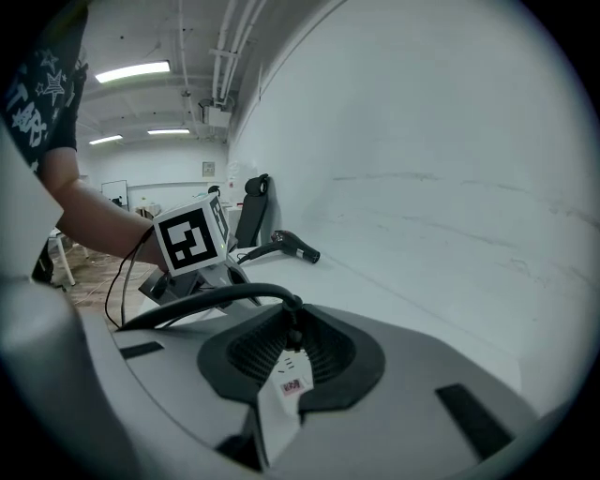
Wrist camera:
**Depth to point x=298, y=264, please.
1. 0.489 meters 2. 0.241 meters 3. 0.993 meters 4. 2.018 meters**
1

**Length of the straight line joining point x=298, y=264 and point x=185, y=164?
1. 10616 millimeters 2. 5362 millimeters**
2

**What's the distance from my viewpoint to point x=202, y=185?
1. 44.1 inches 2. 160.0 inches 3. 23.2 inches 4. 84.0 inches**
2

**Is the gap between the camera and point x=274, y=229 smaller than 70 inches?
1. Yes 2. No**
1

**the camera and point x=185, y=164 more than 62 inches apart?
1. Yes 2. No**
1

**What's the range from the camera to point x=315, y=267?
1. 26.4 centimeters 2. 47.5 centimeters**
2

